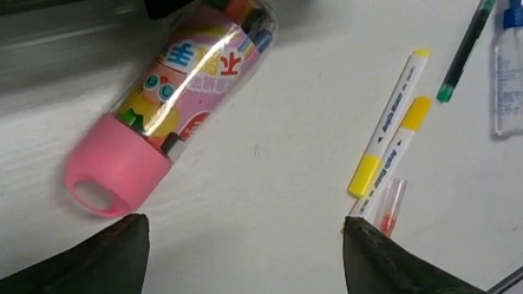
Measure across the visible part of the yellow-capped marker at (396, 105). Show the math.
True size ≈ 12.4 cm
Edges: (354, 196), (423, 50)
Size in the image = sqrt((423 - 354)^2 + (196 - 50)^2) = 161 px
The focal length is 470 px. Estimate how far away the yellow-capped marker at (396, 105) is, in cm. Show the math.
Distance from the camera = focal length * true size / size in the image = 470 * 12.4 / 161 = 36.2 cm
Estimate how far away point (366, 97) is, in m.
0.333
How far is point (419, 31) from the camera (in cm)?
35.2
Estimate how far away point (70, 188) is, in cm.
22.1
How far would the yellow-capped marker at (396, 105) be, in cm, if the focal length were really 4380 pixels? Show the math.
Distance from the camera = focal length * true size / size in the image = 4380 * 12.4 / 161 = 337.3 cm
